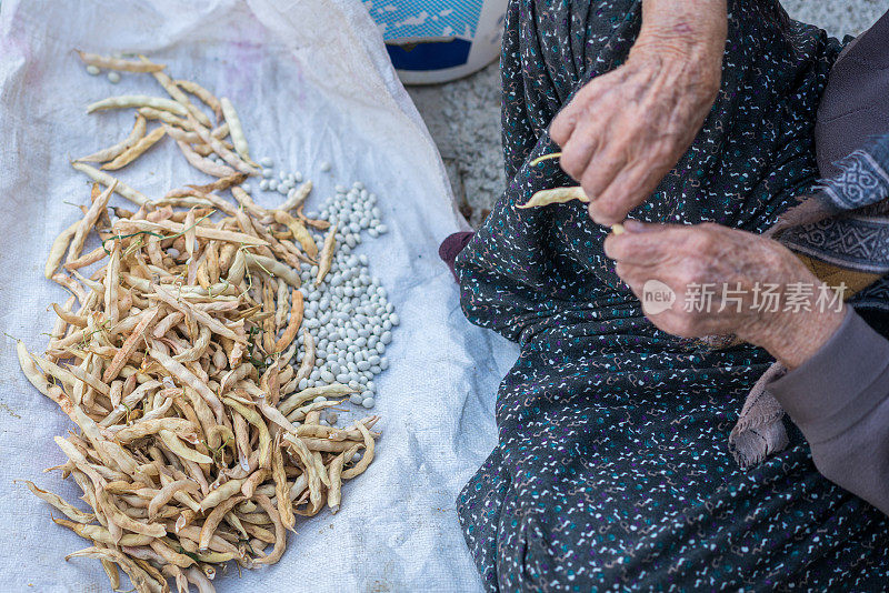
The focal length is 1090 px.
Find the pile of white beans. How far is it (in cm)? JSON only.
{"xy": [345, 293], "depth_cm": 90.7}
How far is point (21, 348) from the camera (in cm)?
77.5
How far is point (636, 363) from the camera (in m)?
0.72
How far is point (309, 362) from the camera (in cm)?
84.5
